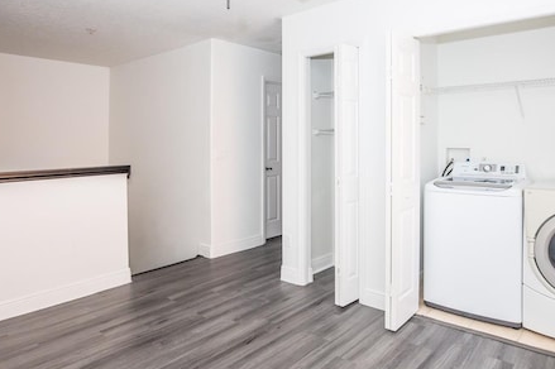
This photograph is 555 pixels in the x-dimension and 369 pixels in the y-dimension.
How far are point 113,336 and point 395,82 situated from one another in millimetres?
2599

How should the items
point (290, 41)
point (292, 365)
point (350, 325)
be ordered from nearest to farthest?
point (292, 365) < point (350, 325) < point (290, 41)

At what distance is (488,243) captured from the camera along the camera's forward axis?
2718mm

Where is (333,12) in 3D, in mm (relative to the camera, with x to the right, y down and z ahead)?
(478, -1459, 3402)

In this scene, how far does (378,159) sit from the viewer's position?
3.16 meters

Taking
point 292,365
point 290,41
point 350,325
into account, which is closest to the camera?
point 292,365

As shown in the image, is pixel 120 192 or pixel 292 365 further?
pixel 120 192

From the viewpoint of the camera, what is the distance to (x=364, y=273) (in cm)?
329

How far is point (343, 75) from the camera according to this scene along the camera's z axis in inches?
124

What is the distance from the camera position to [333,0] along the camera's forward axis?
3.34 metres

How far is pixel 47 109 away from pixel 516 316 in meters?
6.16

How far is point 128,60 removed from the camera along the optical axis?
19.2 feet

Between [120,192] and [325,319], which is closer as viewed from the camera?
[325,319]

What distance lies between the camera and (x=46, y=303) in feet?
11.4

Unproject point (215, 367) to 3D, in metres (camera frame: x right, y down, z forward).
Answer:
(-0.36, 1.08, 2.45)

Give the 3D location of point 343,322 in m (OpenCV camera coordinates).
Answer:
(0.49, 1.02, 2.97)

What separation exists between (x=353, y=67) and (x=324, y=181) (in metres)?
1.32

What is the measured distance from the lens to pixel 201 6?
3561mm

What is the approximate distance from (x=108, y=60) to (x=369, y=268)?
15.4ft

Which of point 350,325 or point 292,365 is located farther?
point 350,325

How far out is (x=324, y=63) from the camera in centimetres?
419

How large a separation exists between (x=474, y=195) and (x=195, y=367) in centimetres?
215

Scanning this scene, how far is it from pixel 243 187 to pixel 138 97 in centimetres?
211
